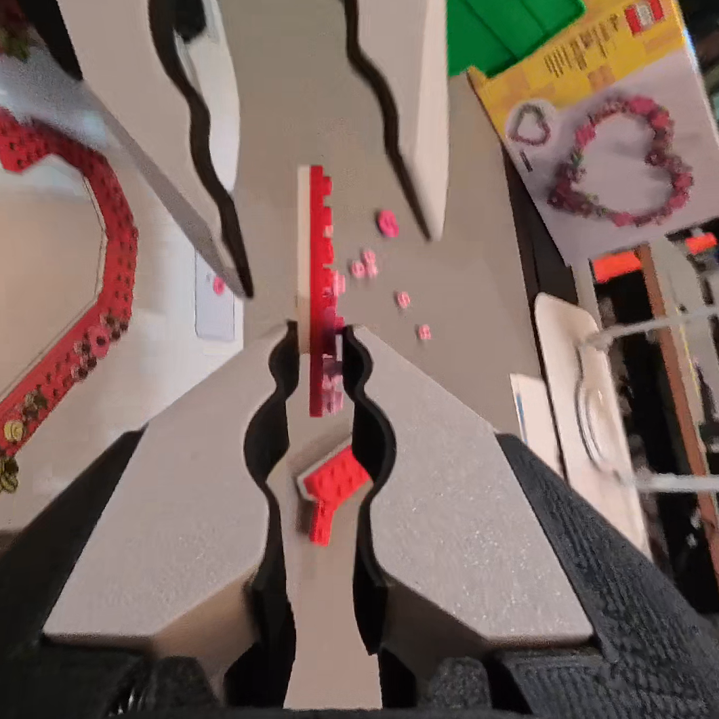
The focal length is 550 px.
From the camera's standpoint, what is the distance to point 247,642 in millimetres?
72

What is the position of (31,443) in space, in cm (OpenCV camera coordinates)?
(-9.2, 2.4, 14.3)

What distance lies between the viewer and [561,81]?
1.475ft

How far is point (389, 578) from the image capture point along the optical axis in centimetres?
7.0

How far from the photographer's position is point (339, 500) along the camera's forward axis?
216 millimetres

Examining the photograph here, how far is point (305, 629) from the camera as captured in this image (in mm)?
202

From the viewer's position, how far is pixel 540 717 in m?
0.056

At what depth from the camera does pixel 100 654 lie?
0.059 m

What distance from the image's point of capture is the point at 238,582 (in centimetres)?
6.8

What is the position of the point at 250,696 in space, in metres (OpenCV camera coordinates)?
(-0.038, 0.113, 0.176)

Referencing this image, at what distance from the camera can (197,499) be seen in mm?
80

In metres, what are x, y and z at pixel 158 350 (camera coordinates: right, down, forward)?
(-0.070, -0.003, 0.180)

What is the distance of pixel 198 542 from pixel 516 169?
1.651ft
